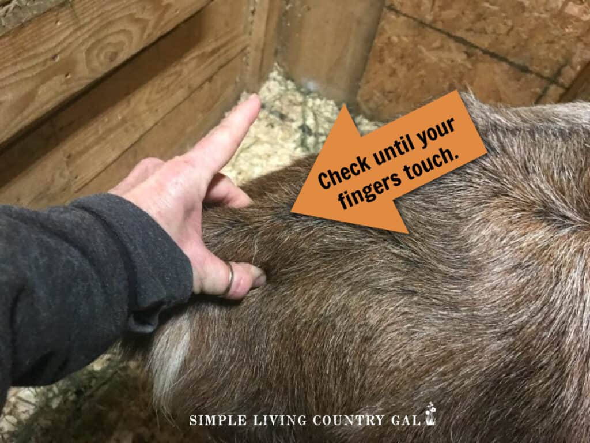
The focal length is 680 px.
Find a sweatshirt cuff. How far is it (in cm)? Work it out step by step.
Pixel: (143, 259)
Opposite edges: (109, 194), (168, 307)
Size in pixels = √((168 − 109)² + (307 − 194)²) = 127 px
Physical size ≈ 9.5 cm
Distance from the camera = focal length × physical size / size in pixels = 680 × 9.5 / 127 = 50.9 cm
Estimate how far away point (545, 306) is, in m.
0.528
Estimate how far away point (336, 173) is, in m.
0.567
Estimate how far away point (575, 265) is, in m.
0.536
